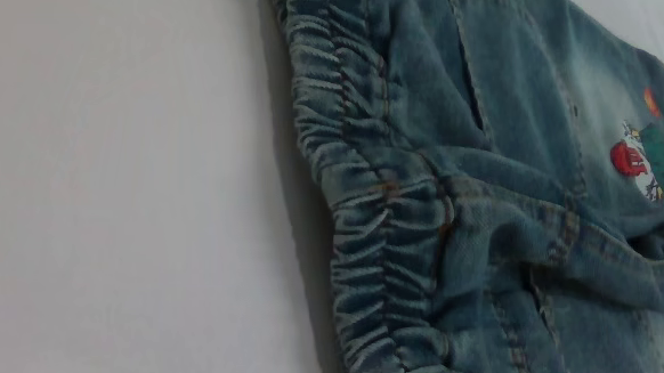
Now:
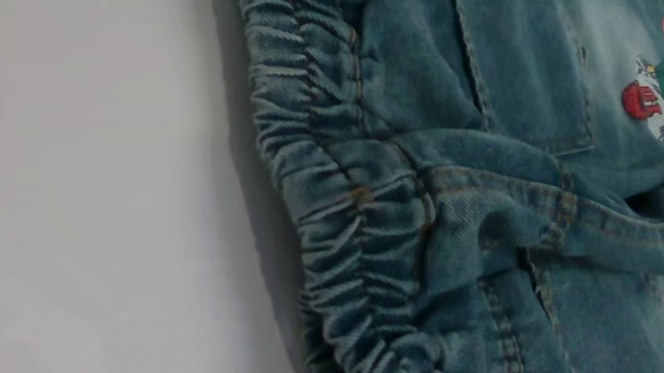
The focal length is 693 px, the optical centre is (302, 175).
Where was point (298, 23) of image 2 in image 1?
[335, 46]
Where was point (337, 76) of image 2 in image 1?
[367, 94]
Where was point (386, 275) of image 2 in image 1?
[406, 268]
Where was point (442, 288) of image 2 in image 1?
[456, 289]
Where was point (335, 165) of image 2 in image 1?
[367, 164]
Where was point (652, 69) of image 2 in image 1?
[636, 133]
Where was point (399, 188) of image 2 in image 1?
[423, 189]
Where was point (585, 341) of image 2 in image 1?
[586, 365]
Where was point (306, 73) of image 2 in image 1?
[341, 88]
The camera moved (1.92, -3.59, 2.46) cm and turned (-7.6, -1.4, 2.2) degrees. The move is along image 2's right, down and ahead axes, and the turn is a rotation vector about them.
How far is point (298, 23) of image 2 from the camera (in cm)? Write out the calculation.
Same point in image 1: (335, 46)
Lens distortion: small
Without the rotation = (335, 46) rotated by (7.6, 1.4, -2.2) degrees = (346, -54)
Disparity in y = -54 - 23 = -77 px
Pixels from centre = -54 - 175 = -229 px
Depth = (focal length * move down - pixels from centre * move ahead) / disparity = (693 * (-3.59) - (-229) * 2.46) / (-77) = (-2487.87 - (-563.34)) / (-77) = -1924.53 / (-77) = 25.0 cm
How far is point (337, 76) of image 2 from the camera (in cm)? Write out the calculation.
Same point in image 1: (367, 94)
Lens distortion: small
Without the rotation = (367, 94) rotated by (7.6, 1.4, -2.2) degrees = (381, -4)
Disparity in y = -4 - 76 = -80 px
Pixels from centre = -4 - 175 = -179 px
Depth = (focal length * move down - pixels from centre * move ahead) / disparity = (693 * (-3.59) - (-179) * 2.46) / (-80) = (-2487.87 - (-440.34)) / (-80) = -2047.53 / (-80) = 25.6 cm
